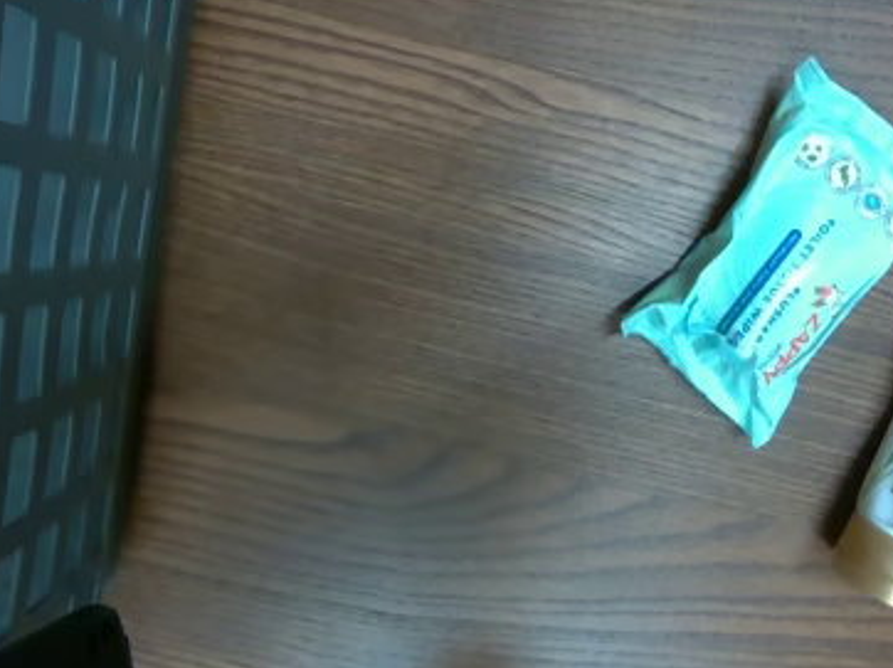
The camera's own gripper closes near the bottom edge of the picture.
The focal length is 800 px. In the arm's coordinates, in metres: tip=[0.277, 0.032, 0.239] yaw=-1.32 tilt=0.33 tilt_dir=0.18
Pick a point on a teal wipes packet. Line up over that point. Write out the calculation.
Teal wipes packet: at (844, 195)
Where the gripper would land: (521, 374)
Offset right in the picture ≈ 0.122 m
Offset up in the picture ≈ 0.073 m
Picture right, in the arm's axes = (cos(yaw), sin(yaw)) = (cos(-1.32), sin(-1.32)) = (0.248, -0.969)
Picture up, in the arm's axes = (-sin(yaw), cos(yaw)) = (0.969, 0.248)
Move = offset right · picture right + offset up · picture up = 0.122 · (0.248, -0.969) + 0.073 · (0.969, 0.248) = (0.101, -0.100) m
New position = tip + move = (0.277, 0.032) + (0.101, -0.100) = (0.378, -0.068) m
Distance to move = √(0.101² + (-0.100)²) = 0.142 m
Lined up before the move (within 0.02 m)? 0.142 ≥ 0.02, so no
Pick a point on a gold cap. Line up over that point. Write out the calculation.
Gold cap: at (884, 565)
Where the gripper would land: (521, 374)
Offset right in the picture ≈ 0.143 m
Offset up in the picture ≈ -0.071 m
Picture right, in the arm's axes = (cos(yaw), sin(yaw)) = (cos(-1.32), sin(-1.32)) = (0.248, -0.969)
Picture up, in the arm's axes = (-sin(yaw), cos(yaw)) = (0.969, 0.248)
Move = offset right · picture right + offset up · picture up = 0.143 · (0.248, -0.969) + (-0.071) · (0.969, 0.248) = (-0.033, -0.156) m
New position = tip + move = (0.277, 0.032) + (-0.033, -0.156) = (0.244, -0.124) m
Distance to move = √((-0.033)² + (-0.156)²) = 0.159 m
Lined up before the move (within 0.02 m)? 0.159 ≥ 0.02, so no
